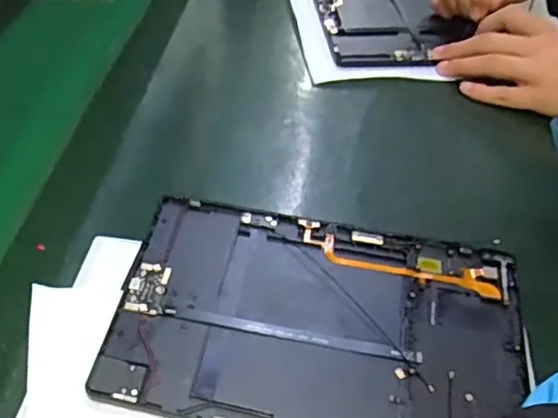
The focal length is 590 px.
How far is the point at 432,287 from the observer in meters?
0.381

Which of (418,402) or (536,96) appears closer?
(418,402)

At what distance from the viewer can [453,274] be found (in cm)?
38.8

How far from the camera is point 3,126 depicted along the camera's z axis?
48.1 cm

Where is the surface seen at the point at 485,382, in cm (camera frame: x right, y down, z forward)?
(11.3, 9.6, 33.5)

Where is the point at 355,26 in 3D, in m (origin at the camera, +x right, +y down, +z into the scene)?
(0.076, -0.187, 0.632)

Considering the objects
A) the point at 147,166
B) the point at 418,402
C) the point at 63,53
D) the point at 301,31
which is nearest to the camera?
the point at 418,402

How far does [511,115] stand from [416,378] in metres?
0.303

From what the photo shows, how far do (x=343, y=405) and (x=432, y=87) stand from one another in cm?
34.7

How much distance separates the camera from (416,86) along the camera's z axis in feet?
1.865

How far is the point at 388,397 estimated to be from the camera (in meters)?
0.327

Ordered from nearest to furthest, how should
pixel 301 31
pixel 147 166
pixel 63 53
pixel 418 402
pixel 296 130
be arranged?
pixel 418 402 < pixel 147 166 < pixel 296 130 < pixel 63 53 < pixel 301 31

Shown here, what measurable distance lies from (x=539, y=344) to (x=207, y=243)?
0.217m

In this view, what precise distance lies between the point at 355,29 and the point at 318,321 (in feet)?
1.226

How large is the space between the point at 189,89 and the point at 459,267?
0.926 ft

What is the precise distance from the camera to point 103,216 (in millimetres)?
410

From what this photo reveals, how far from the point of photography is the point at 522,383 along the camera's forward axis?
1.116 feet

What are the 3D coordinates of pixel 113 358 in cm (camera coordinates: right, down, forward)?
(-9.4, 8.5, 32.4)

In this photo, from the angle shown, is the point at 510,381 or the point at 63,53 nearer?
the point at 510,381

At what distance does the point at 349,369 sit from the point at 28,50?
43.8 cm

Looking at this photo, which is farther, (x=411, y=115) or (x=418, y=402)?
(x=411, y=115)

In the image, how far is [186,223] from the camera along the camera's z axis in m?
0.399

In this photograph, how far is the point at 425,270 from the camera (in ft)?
1.281
